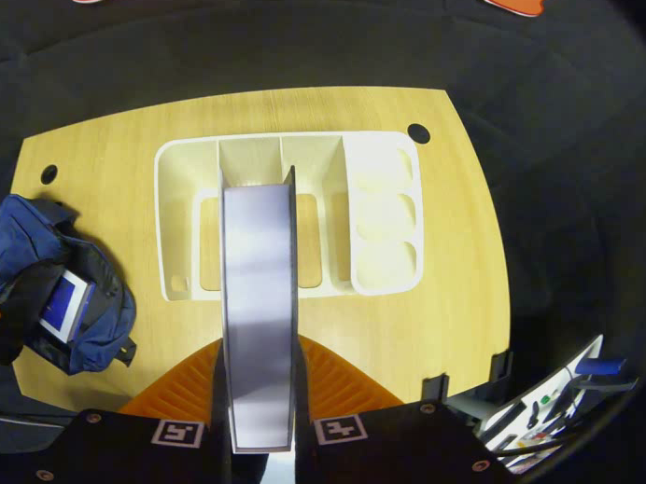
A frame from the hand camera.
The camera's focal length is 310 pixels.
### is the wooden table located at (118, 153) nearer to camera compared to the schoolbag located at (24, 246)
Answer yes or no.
no

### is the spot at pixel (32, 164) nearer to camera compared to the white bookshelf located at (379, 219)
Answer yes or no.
no

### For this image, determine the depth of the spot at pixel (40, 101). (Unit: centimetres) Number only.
32.2

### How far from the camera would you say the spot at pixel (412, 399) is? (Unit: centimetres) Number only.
51.3

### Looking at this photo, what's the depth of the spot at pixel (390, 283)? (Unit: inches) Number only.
15.5

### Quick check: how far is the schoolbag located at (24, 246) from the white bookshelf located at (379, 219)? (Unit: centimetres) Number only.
61.4

